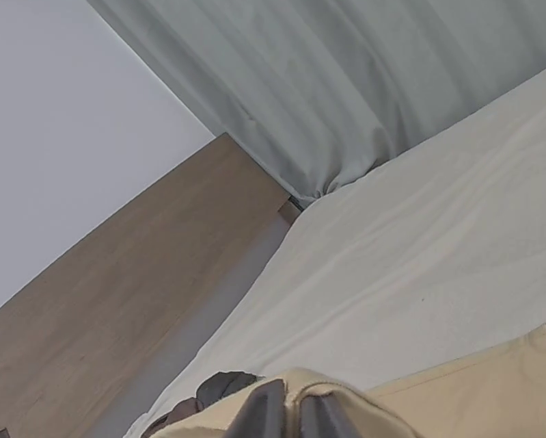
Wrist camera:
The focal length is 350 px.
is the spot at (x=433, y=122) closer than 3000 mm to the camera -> Yes.
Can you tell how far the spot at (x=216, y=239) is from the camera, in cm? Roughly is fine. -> 126 cm.
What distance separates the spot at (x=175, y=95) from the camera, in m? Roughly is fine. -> 1.47 m.
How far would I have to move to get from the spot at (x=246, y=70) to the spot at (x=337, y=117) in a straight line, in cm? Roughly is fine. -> 39 cm.
